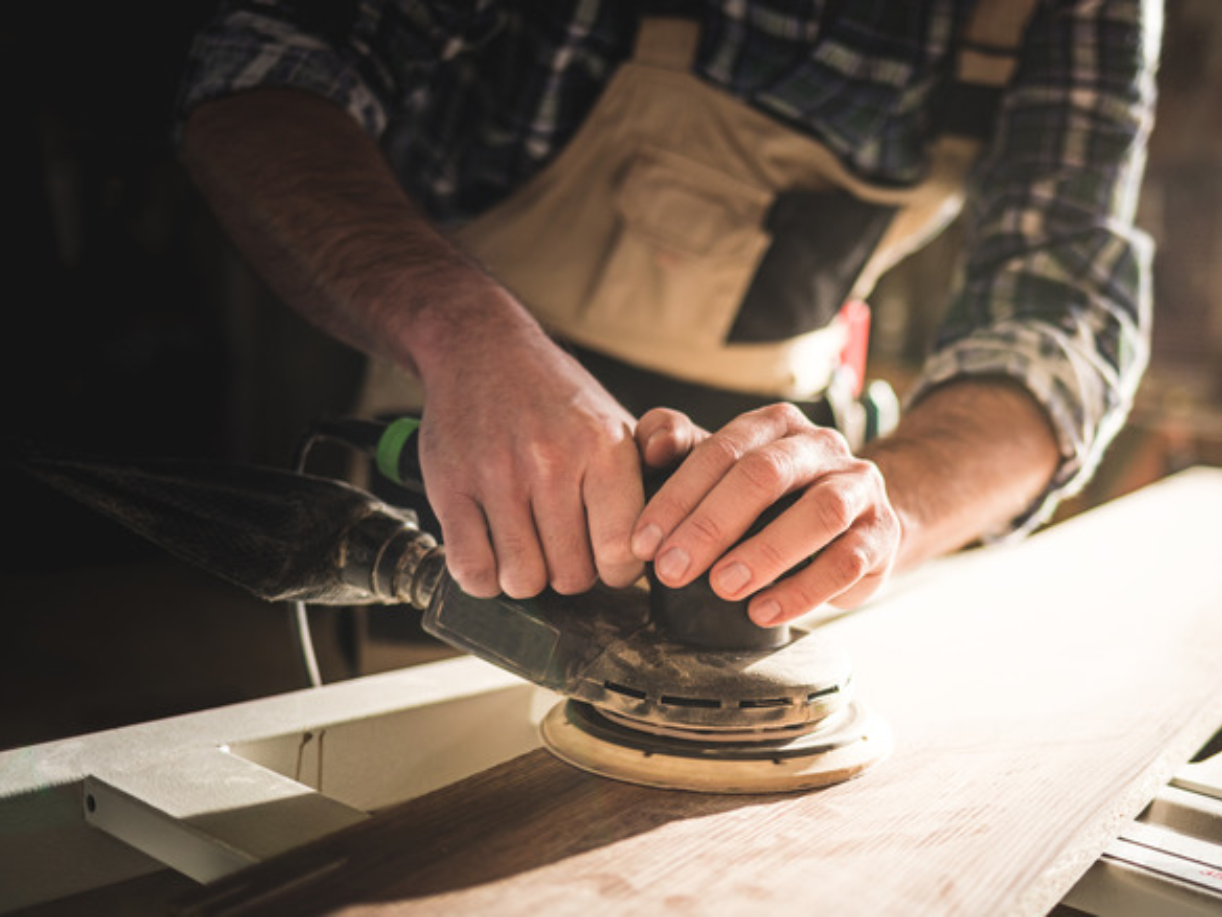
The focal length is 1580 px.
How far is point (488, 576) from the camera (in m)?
0.67
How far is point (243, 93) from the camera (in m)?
0.86
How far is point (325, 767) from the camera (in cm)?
75.9
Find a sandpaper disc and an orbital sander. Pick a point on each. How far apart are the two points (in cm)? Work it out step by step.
Sandpaper disc: pixel (718, 756), depth: about 67.3 cm
Orbital sander: pixel (570, 647), depth: about 68.0 cm
Gap in the image plane: about 7.9 cm
Depth gap = 68.0 - 67.3 = 0.7 cm
Total distance = sqrt(gap in the image plane^2 + depth gap^2) = sqrt(7.9^2 + 0.7^2) = 7.9 cm
